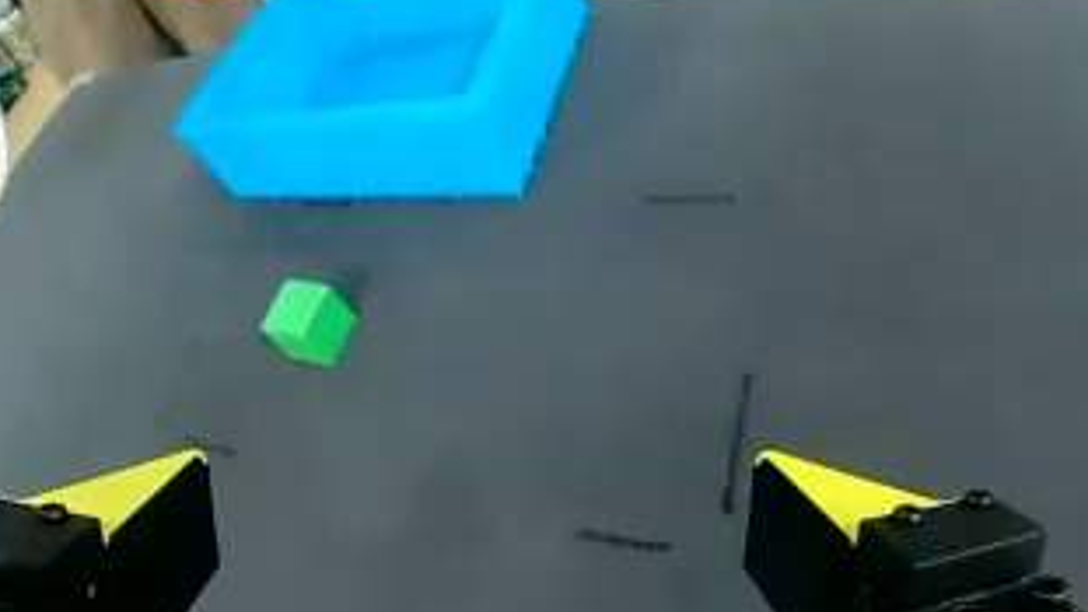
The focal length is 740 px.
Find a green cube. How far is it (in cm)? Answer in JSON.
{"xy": [309, 316], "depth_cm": 35.1}
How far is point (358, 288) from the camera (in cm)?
39.4
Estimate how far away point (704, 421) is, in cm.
27.2
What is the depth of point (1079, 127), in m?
0.277
